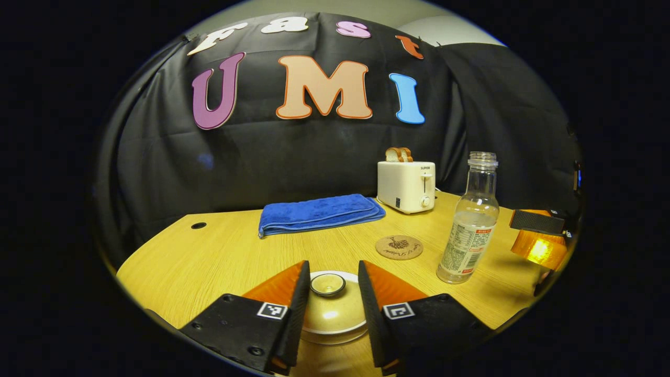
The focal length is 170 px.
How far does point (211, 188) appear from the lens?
497 millimetres

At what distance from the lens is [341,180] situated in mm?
598

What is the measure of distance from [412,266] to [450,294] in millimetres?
88

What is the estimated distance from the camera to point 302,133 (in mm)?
527

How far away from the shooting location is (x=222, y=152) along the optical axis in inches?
18.82

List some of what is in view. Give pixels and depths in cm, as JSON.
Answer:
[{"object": "folded blue towel", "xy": [319, 212], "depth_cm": 47.0}, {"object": "bottle", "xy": [469, 230], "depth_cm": 13.0}, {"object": "white toaster", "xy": [406, 180], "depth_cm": 40.7}, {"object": "wooden table", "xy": [209, 256], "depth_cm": 24.2}, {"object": "round cork coaster", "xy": [399, 247], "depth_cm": 26.6}]

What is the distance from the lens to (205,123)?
41.2 cm

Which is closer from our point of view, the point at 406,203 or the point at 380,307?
the point at 380,307

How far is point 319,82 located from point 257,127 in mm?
285

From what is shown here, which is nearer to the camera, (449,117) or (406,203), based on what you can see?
(406,203)

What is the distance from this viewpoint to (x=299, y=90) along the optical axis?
475 mm

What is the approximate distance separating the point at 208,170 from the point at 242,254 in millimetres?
411

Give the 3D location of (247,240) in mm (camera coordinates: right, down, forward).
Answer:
(-200, 130, 334)

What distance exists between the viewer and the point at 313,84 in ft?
1.571

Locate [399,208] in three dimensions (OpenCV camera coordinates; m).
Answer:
(0.184, 0.057, 0.443)

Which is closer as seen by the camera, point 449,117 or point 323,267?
point 323,267

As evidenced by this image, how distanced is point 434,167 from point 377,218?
22.5cm

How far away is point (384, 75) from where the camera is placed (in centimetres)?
52.3
